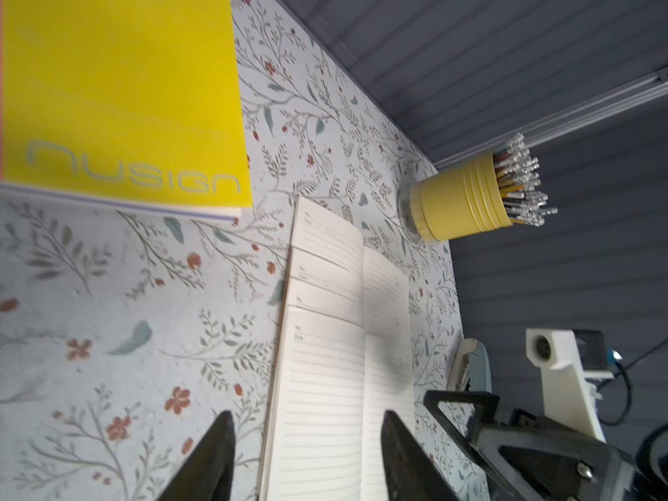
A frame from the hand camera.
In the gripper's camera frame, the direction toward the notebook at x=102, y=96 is up.
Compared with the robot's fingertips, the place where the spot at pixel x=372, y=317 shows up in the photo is higher.
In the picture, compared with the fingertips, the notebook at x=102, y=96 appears higher.
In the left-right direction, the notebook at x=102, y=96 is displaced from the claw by 0.124 m left.
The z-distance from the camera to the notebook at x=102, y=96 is 0.177 m.
